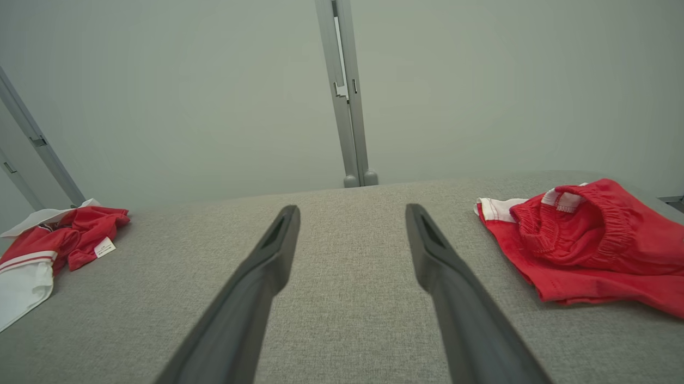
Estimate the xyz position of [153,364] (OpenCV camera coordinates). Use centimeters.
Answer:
(-15.8, 14.5, 21.8)

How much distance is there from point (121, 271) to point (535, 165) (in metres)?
0.873

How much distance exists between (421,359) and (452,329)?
0.520 ft

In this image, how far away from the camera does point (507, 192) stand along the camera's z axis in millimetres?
368

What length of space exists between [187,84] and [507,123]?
2.557 feet

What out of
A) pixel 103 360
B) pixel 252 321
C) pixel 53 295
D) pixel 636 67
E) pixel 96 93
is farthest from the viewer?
pixel 96 93

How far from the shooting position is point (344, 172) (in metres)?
0.738

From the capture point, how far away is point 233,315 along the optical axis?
6.4 centimetres

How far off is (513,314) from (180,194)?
0.874m

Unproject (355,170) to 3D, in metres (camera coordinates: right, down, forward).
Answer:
(0.039, -0.059, 0.733)

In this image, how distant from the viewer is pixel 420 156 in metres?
0.699

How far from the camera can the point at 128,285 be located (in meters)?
0.304

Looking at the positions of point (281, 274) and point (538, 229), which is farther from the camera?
point (538, 229)

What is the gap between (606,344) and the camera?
18.3cm

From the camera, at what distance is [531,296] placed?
8.73 inches

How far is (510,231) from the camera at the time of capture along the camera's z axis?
0.930 ft

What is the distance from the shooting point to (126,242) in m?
0.387

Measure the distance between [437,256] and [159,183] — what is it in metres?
0.918

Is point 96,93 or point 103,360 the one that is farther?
point 96,93

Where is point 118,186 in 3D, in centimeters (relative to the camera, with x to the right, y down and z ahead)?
(-69.2, -1.6, 81.2)

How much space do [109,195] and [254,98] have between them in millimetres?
604

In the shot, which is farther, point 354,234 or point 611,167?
point 611,167

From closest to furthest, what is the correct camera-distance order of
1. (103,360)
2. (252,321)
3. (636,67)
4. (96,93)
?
(252,321), (103,360), (636,67), (96,93)
